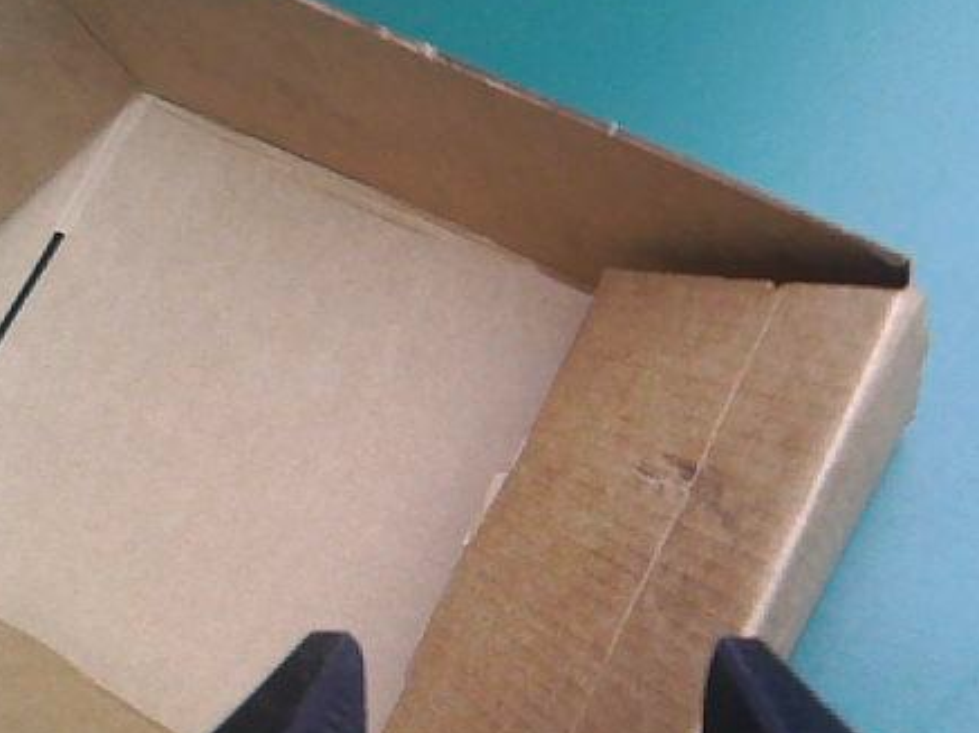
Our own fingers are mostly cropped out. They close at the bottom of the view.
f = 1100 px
1. What is the depth value of the box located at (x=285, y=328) in centimeters?
35.6 cm
2. I'm aiming for the box: left or right from here?
Left
